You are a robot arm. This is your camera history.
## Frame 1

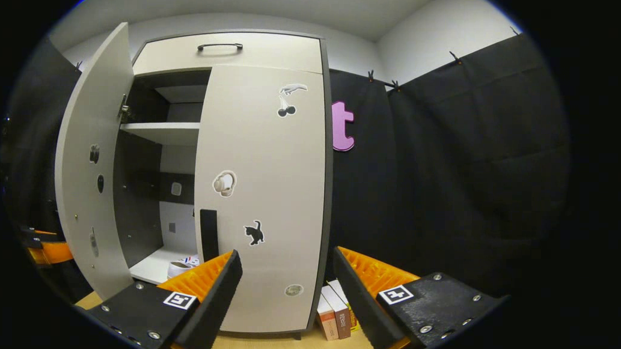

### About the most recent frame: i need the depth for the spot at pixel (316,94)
376 mm

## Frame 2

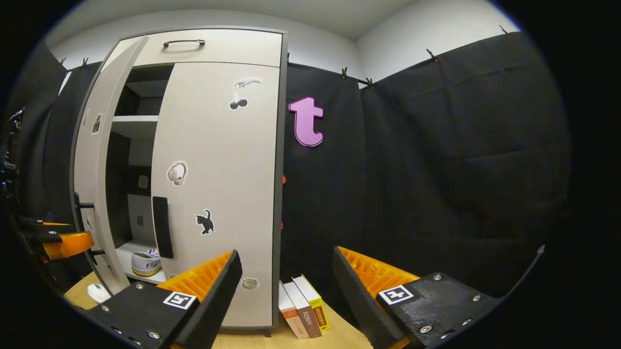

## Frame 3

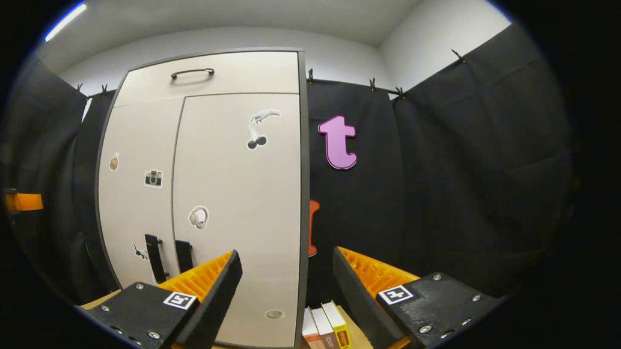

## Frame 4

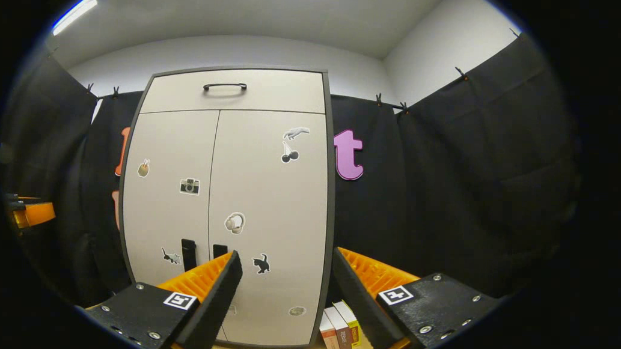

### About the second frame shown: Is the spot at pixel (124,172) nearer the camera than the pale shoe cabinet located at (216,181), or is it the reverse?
the pale shoe cabinet located at (216,181)

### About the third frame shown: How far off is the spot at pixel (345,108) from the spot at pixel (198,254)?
909 mm

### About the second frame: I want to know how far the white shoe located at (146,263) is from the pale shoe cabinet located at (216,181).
382 mm

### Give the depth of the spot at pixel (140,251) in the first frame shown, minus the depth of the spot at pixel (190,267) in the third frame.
110 mm

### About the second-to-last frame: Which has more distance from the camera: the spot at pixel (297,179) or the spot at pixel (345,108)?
the spot at pixel (345,108)

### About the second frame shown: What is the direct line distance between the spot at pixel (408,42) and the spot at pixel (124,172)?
2100 mm

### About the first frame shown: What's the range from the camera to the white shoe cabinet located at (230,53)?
323 mm

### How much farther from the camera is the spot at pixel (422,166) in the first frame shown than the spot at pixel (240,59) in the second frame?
570 mm

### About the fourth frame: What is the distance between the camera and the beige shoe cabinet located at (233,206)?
355 mm

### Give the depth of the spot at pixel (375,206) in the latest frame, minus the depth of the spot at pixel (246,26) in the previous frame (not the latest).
-443 mm

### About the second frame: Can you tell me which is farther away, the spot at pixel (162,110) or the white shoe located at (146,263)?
the white shoe located at (146,263)

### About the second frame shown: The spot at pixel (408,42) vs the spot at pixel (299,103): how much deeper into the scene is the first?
228 mm

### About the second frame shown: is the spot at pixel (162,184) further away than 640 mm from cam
no

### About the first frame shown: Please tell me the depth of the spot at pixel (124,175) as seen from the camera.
316 mm

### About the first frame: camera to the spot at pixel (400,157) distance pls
1020 mm

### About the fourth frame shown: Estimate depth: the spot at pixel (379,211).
929 mm

